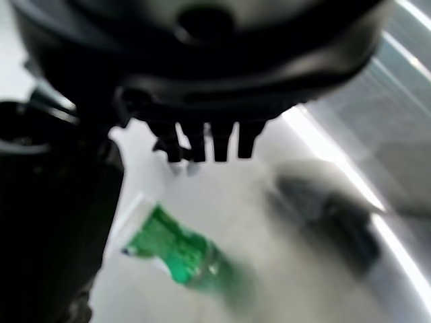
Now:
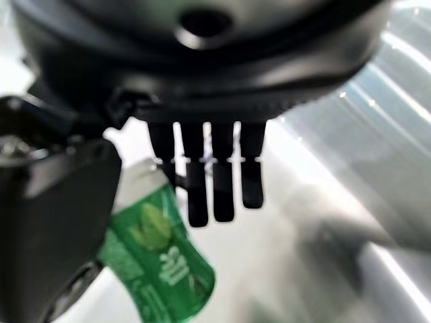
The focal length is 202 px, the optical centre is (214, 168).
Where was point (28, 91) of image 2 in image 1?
on the gripper
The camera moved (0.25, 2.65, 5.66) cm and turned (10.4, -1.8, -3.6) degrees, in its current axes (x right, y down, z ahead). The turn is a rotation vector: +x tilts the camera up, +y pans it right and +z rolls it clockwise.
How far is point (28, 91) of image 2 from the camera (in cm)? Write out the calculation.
In image 1: it moves with the camera, so can't triangulate
Depth ≈ 5.6 cm
